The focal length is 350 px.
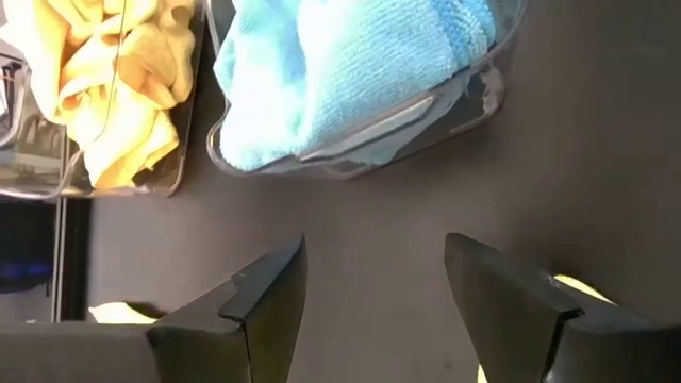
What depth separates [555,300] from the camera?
63mm

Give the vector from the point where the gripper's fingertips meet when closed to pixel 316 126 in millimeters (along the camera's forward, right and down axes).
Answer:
(35, -21, -48)

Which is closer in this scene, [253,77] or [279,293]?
[279,293]

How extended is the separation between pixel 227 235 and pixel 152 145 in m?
0.12

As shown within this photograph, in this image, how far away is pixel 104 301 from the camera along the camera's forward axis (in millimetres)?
398

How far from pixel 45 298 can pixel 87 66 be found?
306mm

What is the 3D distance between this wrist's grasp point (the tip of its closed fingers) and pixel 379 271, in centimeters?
14.9

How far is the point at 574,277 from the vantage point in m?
0.20

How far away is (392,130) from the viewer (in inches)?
7.04

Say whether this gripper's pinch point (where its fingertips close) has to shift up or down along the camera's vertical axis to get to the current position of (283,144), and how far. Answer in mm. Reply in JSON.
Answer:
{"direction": "up", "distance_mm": 42}

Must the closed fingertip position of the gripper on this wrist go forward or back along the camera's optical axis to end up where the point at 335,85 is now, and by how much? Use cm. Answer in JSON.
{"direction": "forward", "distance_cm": 2.3}

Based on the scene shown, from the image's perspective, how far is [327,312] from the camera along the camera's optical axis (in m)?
0.27

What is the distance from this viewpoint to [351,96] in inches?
5.25

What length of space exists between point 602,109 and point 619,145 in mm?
24

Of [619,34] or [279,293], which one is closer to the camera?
[279,293]

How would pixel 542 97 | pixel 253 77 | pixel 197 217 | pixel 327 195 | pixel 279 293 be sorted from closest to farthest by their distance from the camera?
pixel 279 293, pixel 253 77, pixel 542 97, pixel 327 195, pixel 197 217

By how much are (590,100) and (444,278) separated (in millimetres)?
141

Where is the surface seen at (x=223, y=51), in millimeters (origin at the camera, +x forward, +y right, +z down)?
(190, -66, -80)

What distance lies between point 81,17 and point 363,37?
12.04 inches

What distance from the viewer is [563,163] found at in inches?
8.19

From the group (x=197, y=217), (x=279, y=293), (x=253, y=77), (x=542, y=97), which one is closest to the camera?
(x=279, y=293)

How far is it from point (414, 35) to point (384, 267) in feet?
0.56

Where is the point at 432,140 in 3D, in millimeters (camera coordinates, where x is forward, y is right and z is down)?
(244, 63, -38)

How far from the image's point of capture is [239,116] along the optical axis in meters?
0.17

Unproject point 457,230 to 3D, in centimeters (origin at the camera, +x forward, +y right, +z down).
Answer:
(23.2, 7.6, 2.4)

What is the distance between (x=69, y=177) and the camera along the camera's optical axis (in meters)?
0.32

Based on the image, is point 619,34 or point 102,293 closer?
point 619,34
